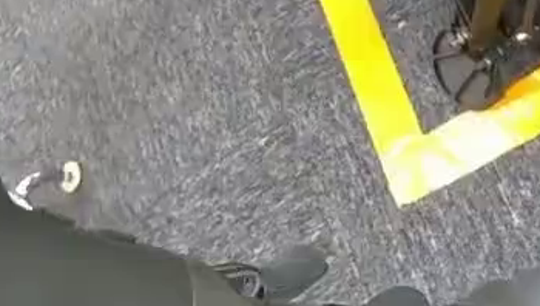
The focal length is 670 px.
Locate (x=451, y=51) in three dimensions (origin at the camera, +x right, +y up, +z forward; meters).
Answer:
(0.185, 0.103, 0.658)

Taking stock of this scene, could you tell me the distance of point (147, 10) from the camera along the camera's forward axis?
1.022 m

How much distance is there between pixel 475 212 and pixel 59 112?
2.362 feet

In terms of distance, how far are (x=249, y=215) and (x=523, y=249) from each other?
349 mm

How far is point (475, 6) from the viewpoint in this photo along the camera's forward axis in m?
0.522

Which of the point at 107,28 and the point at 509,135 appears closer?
the point at 509,135

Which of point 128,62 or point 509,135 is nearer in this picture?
point 509,135

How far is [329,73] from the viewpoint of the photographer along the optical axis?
2.588 feet

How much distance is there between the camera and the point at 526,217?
2.009 ft

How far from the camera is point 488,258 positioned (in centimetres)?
63.3

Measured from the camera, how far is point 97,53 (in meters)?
1.083

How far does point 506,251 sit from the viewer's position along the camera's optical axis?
0.621 meters

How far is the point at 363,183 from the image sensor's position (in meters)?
0.739

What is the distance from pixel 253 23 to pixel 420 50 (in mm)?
253

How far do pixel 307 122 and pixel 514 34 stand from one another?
0.292 metres

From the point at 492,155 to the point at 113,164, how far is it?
58.0 centimetres

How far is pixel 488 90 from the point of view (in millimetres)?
630

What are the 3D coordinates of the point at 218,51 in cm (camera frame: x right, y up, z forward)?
(-6.5, 13.6, 91.4)

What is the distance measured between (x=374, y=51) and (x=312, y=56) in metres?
0.088

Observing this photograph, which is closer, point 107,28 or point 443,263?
point 443,263

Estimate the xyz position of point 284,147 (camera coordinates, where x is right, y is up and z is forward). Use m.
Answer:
(0.021, 0.007, 0.819)
